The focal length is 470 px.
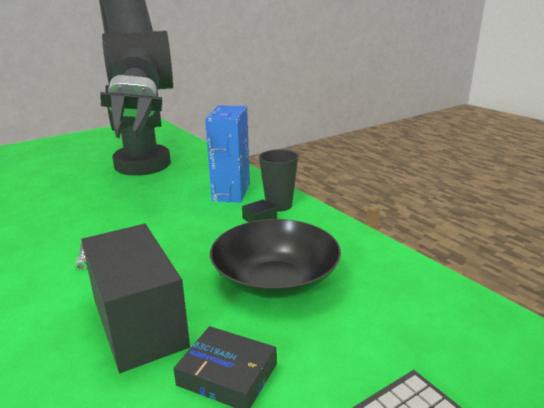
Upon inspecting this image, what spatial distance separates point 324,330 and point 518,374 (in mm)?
219

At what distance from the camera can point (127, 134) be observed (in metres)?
1.04

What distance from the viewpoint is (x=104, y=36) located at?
783mm

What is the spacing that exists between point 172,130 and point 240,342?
941 mm

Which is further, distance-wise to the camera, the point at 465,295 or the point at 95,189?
the point at 95,189

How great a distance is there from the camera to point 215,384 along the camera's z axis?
479mm

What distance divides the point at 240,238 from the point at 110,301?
0.27 meters

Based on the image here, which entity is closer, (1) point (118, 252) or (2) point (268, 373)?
(2) point (268, 373)

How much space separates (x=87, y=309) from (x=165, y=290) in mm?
181

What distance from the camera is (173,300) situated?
52.3 centimetres

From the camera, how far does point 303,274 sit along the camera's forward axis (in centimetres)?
68.9

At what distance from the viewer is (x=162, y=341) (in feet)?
1.76

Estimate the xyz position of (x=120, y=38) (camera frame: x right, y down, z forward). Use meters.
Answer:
(-0.252, -0.274, 0.783)

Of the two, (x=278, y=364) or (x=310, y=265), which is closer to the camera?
(x=278, y=364)

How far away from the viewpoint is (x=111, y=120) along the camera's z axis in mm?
1000

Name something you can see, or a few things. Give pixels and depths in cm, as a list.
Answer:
- box [228,153]: 87.6 cm
- block [259,211]: 82.3 cm
- cup [279,177]: 84.2 cm

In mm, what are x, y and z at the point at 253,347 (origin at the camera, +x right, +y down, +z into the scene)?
(-20, 159, 522)

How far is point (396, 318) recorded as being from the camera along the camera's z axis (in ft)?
1.98
